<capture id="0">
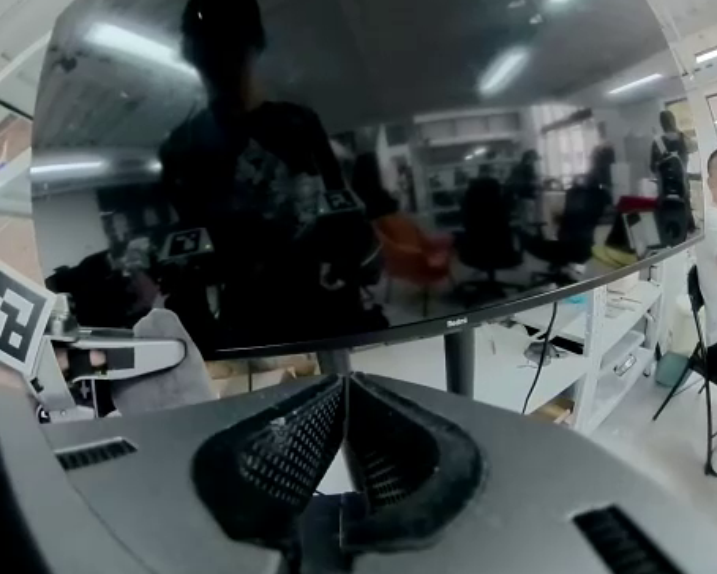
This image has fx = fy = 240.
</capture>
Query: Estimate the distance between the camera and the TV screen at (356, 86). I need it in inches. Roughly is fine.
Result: 6 inches.
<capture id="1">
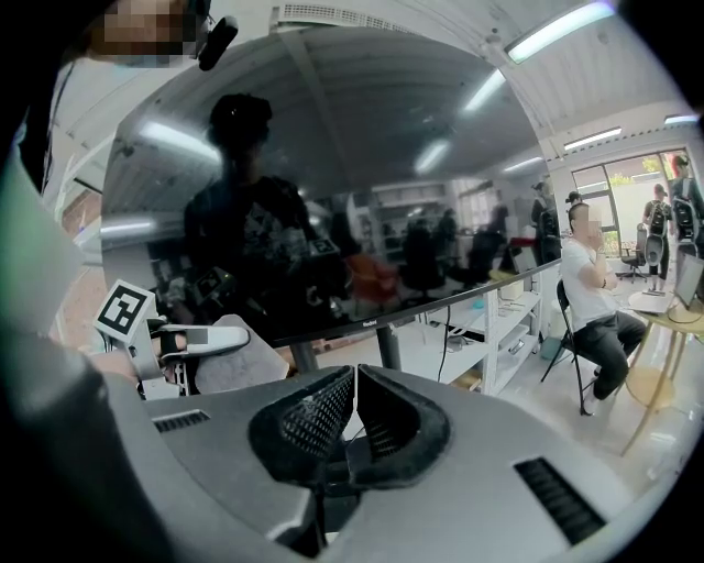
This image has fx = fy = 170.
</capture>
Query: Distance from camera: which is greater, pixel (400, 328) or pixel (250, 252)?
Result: Pixel (400, 328).
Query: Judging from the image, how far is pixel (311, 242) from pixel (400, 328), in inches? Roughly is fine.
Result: 45 inches.
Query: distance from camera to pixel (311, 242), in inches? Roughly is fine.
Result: 8 inches.
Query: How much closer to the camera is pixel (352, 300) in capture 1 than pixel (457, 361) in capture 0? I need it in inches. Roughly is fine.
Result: 6 inches.
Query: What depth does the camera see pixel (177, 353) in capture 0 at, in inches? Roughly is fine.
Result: 7 inches.
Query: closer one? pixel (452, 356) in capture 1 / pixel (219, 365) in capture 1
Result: Pixel (219, 365) in capture 1.
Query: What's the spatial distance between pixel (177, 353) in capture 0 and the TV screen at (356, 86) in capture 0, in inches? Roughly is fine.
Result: 12 inches.
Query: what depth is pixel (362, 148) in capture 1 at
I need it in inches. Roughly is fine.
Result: 8 inches.
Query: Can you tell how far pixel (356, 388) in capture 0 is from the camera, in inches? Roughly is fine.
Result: 4 inches.
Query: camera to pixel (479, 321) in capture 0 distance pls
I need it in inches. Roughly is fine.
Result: 9 inches.
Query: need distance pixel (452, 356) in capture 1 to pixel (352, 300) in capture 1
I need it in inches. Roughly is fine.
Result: 29 inches.
